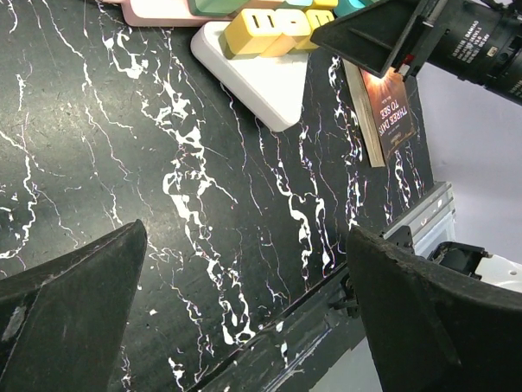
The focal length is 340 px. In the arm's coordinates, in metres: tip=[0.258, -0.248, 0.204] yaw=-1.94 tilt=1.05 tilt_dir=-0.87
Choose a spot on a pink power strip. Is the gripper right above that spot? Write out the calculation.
Pink power strip: pixel (155, 3)
Spot straight below the gripper: (109, 208)
Offset right in the picture ~ 0.028 m
Offset up in the picture ~ 0.177 m
Picture right, in the arm's axes = (cos(yaw), sin(yaw)) = (cos(-1.94), sin(-1.94)) = (-0.361, -0.933)
Picture up, in the arm's axes = (-sin(yaw), cos(yaw)) = (0.933, -0.361)
Move = offset right * picture right + offset up * picture up = 0.028 * (-0.361, -0.933) + 0.177 * (0.933, -0.361) = (0.155, -0.090) m
Goal = tip + move = (0.258, -0.248) + (0.155, -0.090) = (0.413, -0.338) m
Distance to move = sqrt(0.155**2 + (-0.090)**2) = 0.179 m
Lined up (within 0.02 m)? 0.179 >= 0.02, so no
